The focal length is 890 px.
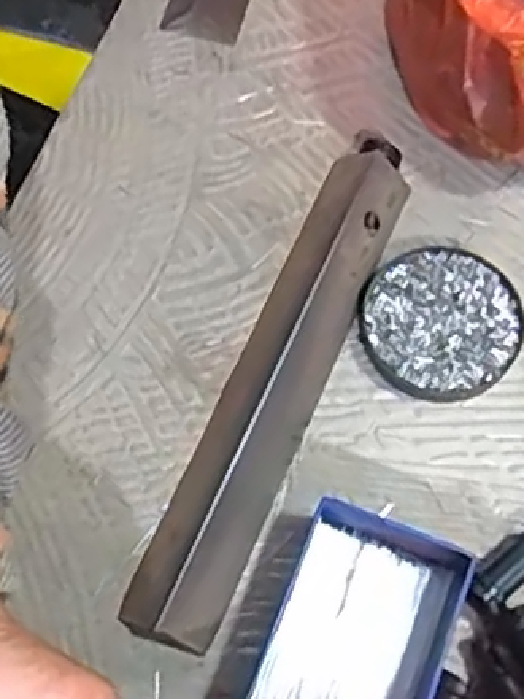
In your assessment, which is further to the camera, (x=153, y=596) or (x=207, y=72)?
(x=207, y=72)

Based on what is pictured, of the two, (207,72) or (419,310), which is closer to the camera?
(419,310)

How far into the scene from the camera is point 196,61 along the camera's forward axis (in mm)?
575

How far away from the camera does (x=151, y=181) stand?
0.537 metres

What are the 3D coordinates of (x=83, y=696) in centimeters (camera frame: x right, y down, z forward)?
(-6.2, 12.1, 30.8)

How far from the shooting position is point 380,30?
1.917ft

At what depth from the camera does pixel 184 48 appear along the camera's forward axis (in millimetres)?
579

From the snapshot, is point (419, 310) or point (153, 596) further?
point (419, 310)

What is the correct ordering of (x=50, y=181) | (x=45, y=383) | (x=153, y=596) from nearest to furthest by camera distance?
(x=153, y=596) < (x=45, y=383) < (x=50, y=181)

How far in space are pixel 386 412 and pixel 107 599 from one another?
0.572ft

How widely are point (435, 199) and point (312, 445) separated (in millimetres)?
168

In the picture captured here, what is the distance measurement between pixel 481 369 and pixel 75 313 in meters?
0.225

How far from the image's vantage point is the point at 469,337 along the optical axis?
0.483 m

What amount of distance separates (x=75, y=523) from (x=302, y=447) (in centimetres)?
12.4

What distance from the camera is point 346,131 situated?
1.812 feet

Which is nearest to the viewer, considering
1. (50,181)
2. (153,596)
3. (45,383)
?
(153,596)

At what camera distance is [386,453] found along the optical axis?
0.471m

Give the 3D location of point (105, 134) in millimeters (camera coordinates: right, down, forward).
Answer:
(-97, -133, 553)

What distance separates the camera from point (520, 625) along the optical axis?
41.7 cm

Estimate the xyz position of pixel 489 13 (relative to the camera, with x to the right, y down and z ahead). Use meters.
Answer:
(0.108, -0.160, 0.431)

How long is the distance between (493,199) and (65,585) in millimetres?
325

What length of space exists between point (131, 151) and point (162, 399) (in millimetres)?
163

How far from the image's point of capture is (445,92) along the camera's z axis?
528mm
